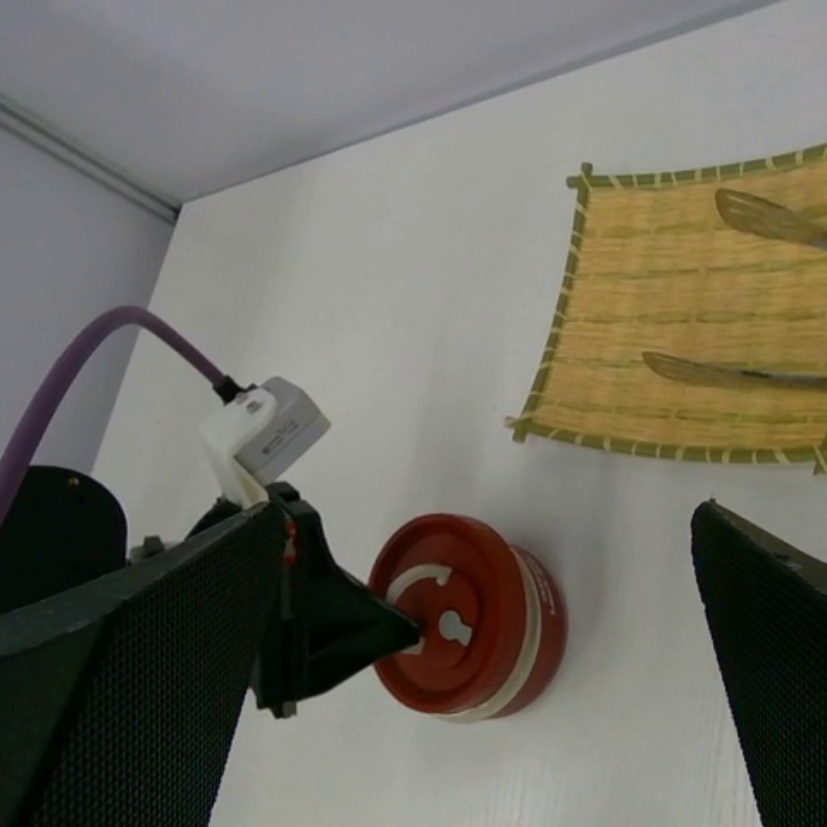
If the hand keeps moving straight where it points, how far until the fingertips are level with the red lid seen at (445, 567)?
Approximately 11.0cm.
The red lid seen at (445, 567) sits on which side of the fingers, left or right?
Left.
